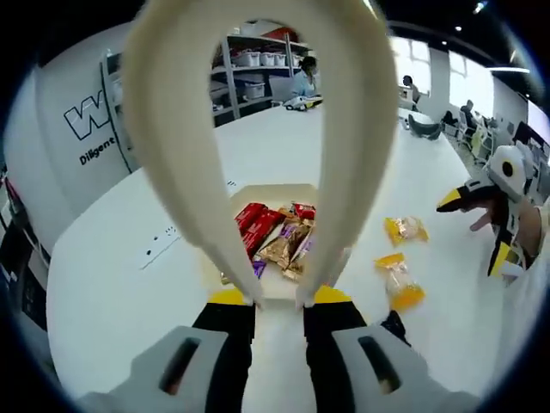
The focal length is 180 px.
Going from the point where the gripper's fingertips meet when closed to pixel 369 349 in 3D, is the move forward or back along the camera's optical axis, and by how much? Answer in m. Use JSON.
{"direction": "back", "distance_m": 0.079}

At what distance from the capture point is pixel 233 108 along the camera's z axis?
2.105 meters

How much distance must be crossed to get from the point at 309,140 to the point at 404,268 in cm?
47.4

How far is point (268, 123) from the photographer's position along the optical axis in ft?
2.635

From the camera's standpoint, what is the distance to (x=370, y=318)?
14.8 cm

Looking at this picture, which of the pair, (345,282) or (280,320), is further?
(345,282)

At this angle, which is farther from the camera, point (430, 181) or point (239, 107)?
point (239, 107)

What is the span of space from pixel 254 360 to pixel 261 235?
0.512 ft

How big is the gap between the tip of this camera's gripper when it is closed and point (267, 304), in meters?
0.081

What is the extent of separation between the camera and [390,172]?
1.183 ft

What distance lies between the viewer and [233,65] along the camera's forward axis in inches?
74.88

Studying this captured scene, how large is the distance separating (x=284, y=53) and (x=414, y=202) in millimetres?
3525

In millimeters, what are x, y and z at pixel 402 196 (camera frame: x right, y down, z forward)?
(238, -19, 291)

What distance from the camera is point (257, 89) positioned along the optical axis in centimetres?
237.7

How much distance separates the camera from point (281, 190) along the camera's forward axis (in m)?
0.307

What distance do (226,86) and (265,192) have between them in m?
2.526

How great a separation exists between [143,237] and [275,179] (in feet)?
0.987

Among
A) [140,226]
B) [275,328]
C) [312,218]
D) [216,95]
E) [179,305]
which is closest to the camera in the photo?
[275,328]

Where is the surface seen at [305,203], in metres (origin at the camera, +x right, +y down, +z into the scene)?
(0.042, -0.005, 0.286)

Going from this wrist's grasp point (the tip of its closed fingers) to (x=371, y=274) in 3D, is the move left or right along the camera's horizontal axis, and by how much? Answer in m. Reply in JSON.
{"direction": "right", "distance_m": 0.115}

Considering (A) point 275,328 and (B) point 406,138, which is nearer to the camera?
(A) point 275,328

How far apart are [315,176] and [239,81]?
106.58 inches

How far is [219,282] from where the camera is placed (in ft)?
0.631

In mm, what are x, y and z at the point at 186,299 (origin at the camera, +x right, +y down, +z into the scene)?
(-116, 118, 186)

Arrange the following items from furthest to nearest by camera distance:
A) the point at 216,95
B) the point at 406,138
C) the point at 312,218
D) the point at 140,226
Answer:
the point at 216,95 → the point at 406,138 → the point at 140,226 → the point at 312,218

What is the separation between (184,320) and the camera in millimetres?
164

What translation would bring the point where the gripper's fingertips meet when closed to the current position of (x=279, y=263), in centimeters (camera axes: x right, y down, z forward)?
(0.4, 1.5, 7.8)
